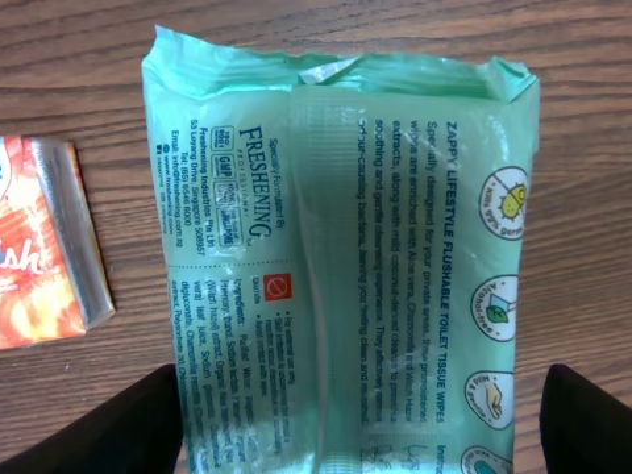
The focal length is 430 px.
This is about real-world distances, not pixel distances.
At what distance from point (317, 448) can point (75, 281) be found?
0.422 feet

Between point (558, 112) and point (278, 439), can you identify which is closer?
point (278, 439)

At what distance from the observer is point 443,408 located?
0.262 feet

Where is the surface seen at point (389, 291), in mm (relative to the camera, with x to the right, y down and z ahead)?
(13, 10, 77)

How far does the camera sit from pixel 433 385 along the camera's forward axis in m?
0.079

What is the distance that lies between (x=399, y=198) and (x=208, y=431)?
0.060 m

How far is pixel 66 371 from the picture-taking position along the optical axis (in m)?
0.202

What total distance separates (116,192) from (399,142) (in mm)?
153

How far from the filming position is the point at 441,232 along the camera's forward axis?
2.88 inches

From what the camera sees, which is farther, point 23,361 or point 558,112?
point 23,361

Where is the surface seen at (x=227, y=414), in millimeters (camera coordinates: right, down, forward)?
(-17, 35, 86)

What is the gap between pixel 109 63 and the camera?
0.591 ft

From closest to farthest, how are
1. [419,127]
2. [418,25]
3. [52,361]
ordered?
[419,127]
[418,25]
[52,361]

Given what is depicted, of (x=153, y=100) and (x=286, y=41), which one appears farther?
(x=286, y=41)

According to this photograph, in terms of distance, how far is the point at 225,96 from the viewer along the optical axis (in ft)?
0.260

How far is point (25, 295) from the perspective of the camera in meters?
0.170

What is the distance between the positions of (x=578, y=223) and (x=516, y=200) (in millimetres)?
138

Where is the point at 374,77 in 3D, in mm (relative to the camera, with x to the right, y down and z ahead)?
(10, -28, 75)

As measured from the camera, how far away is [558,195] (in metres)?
0.180

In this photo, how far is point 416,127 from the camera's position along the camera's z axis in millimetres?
71

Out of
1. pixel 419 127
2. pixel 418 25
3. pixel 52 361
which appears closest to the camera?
pixel 419 127

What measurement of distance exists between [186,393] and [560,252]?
0.169 metres

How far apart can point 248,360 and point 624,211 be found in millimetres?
184
